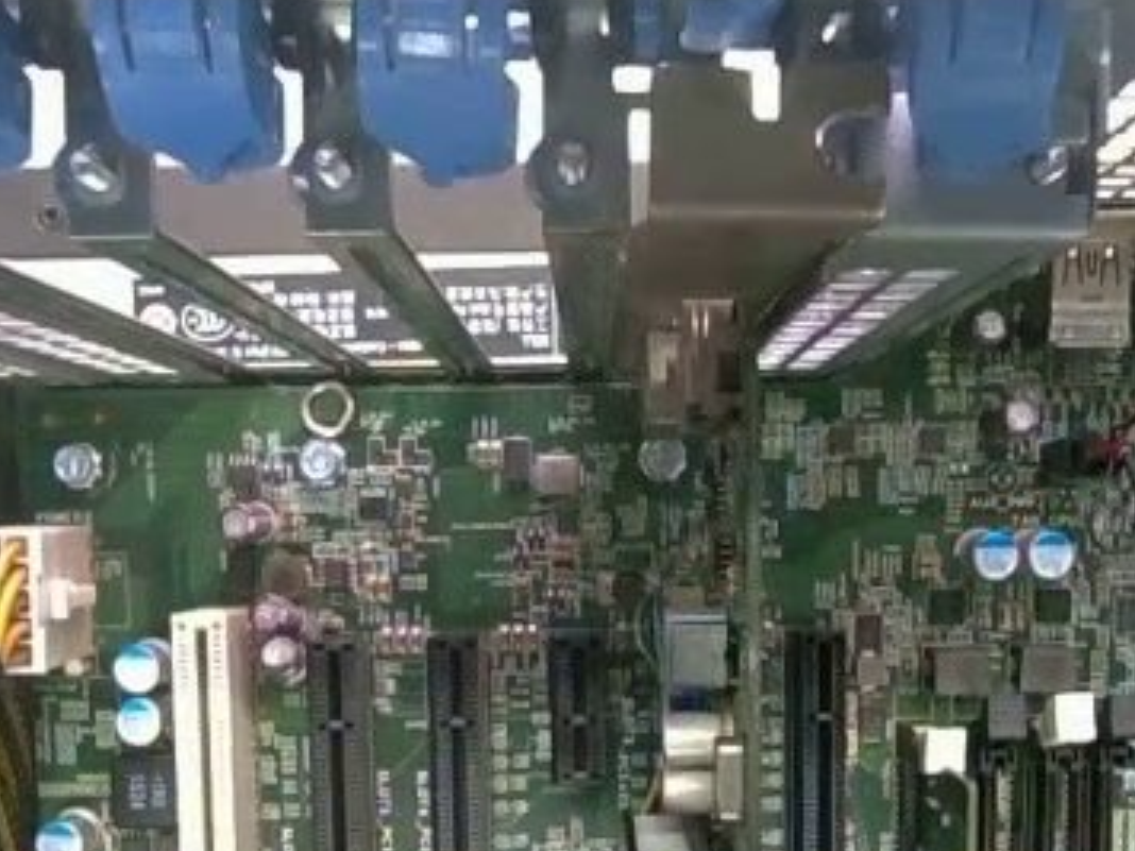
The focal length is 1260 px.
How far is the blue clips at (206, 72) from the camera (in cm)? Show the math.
Real size ≈ 1.2 cm
Edge pixels: (105, 96), (270, 58)
Apparent size = √((270 − 105)² + (96 − 58)²) = 169 px
Depth = focal length × real size ÷ apparent size = 1260 × 1.2 ÷ 169 = 8.9 cm
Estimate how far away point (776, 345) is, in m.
0.177
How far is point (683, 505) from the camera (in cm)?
21.7
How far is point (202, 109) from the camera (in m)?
0.095
